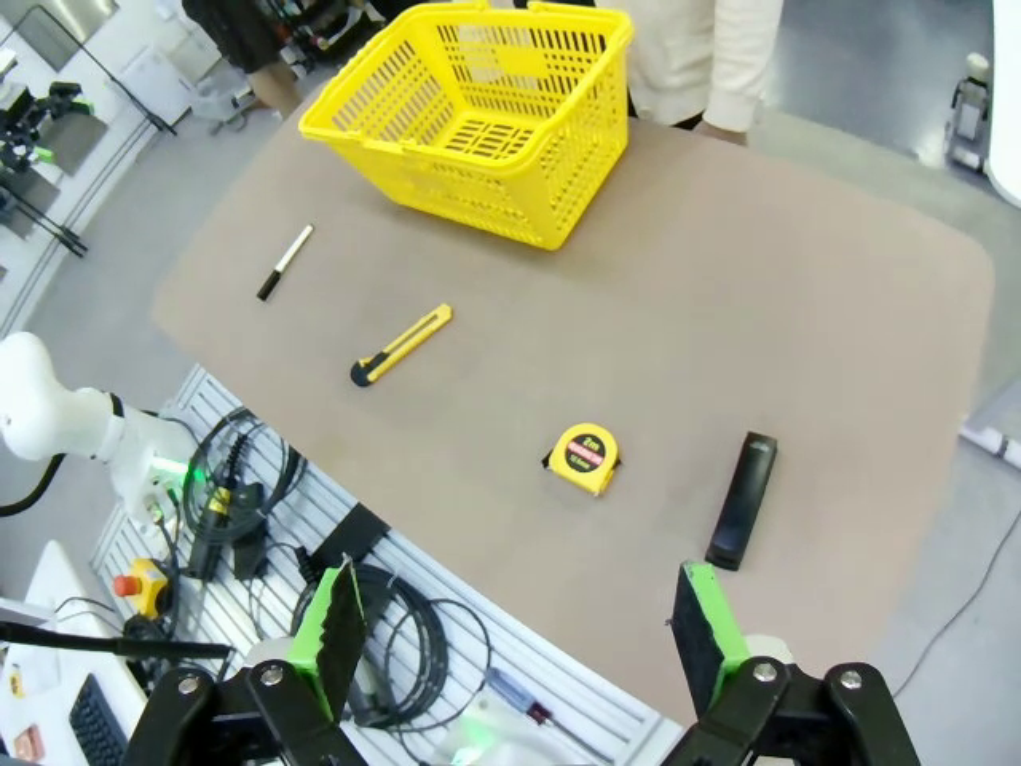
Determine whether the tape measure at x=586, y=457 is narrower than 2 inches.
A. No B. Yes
A. No
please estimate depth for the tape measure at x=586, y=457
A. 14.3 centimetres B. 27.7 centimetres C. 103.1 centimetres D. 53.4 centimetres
D. 53.4 centimetres
